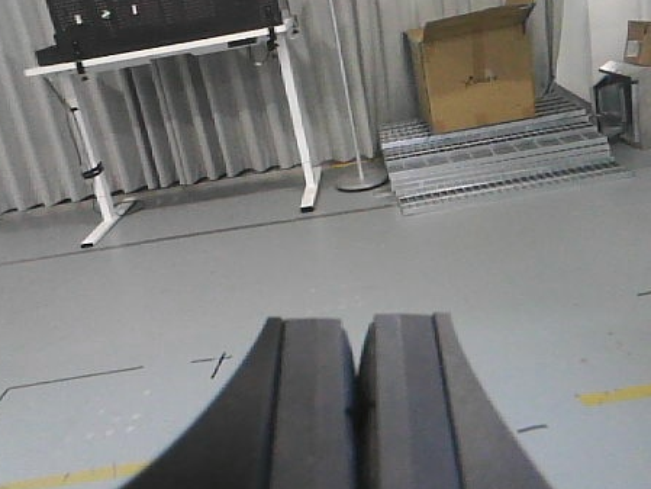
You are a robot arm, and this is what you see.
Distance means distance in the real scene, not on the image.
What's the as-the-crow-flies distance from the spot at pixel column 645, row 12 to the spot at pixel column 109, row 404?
approximately 292cm
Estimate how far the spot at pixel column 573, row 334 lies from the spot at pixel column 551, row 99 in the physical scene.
approximately 194cm
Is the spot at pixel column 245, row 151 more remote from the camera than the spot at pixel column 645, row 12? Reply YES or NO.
YES
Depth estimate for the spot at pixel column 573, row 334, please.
approximately 190cm
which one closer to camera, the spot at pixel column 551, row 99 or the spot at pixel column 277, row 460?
the spot at pixel column 277, row 460
